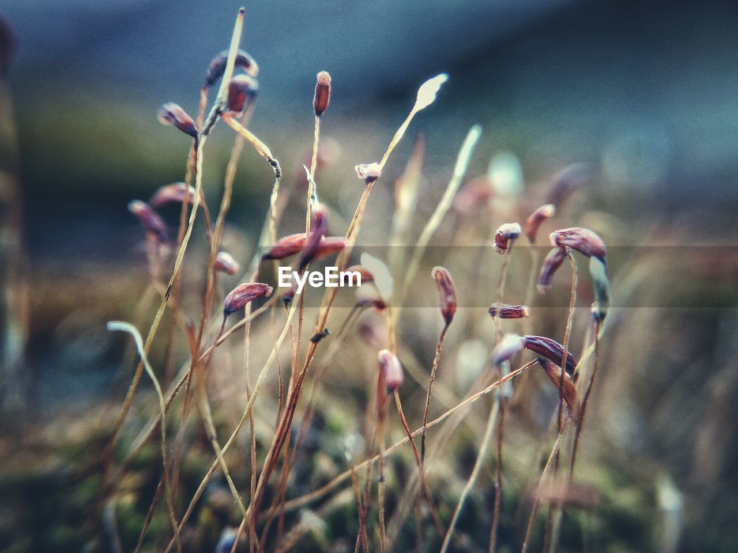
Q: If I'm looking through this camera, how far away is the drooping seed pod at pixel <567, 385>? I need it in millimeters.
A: 17 mm.
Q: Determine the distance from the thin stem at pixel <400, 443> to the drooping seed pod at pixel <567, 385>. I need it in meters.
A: 0.006 m.
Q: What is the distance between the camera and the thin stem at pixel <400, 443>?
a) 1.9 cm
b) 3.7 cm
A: a)
